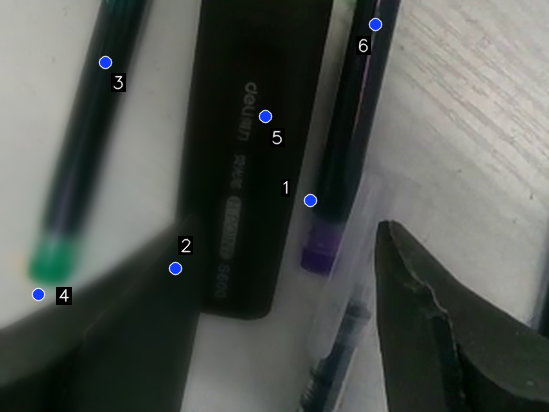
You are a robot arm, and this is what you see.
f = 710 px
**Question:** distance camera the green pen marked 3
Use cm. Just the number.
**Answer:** 15.6

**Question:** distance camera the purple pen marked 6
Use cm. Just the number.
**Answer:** 14.8

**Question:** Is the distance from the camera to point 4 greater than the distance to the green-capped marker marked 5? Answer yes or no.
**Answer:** Yes

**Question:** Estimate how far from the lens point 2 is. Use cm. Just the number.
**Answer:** 12.4

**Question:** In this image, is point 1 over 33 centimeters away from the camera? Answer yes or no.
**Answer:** No

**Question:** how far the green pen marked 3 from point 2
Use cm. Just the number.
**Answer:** 5.7

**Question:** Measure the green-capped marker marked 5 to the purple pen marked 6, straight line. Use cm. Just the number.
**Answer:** 3.1

